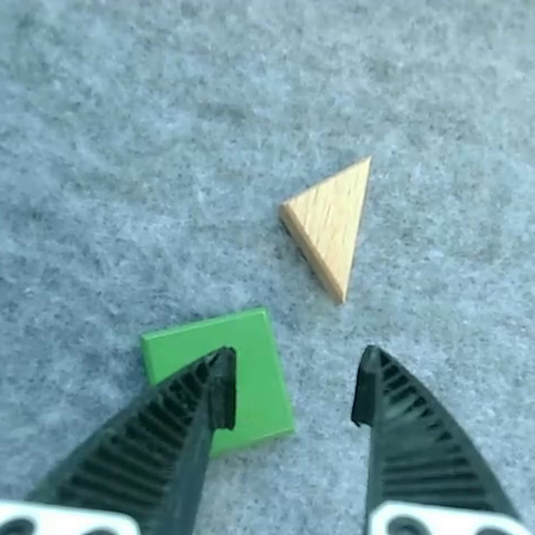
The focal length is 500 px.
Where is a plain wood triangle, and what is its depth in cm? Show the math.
Location: (332, 223)
Opposite edges: (280, 216), (357, 230)
Size in the image = √((357 - 280)² + (230 - 216)²) = 78 px
Real size ≈ 2.4 cm
Depth = focal length × real size / size in the image = 500 × 2.4 / 78 = 15.4 cm
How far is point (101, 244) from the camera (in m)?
0.14
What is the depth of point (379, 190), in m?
0.17
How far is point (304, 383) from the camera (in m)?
0.15
